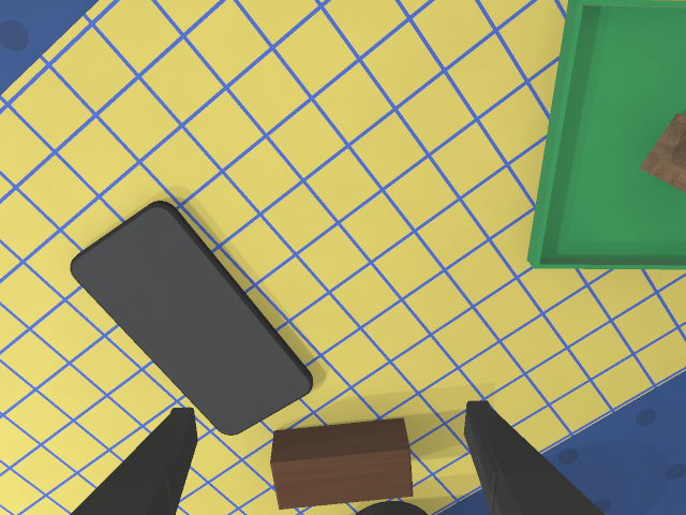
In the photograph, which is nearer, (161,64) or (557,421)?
(161,64)

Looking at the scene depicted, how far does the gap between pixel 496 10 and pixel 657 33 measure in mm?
84

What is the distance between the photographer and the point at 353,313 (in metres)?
0.346

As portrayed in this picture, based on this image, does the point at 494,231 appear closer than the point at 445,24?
No

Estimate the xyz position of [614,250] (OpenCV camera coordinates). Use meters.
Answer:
(0.161, -0.004, 0.332)

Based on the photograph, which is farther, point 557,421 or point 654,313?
point 557,421

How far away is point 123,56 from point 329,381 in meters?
0.224

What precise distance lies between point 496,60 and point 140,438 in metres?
0.322

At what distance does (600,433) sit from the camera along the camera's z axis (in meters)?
0.390

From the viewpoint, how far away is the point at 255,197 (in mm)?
316

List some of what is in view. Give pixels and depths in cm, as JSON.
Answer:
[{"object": "phone", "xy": [192, 319], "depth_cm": 33.5}, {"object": "tray", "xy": [612, 140], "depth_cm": 30.6}, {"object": "block", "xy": [341, 464], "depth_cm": 34.9}]

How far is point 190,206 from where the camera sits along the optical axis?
1.038 feet

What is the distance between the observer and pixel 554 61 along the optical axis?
0.960 ft

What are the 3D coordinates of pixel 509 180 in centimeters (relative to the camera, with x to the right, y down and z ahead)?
(9.4, -4.3, 31.7)

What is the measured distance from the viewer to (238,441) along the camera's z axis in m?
0.381

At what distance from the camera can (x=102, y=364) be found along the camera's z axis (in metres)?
0.354

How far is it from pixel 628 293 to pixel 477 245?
10.3 cm

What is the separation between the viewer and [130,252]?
0.317m
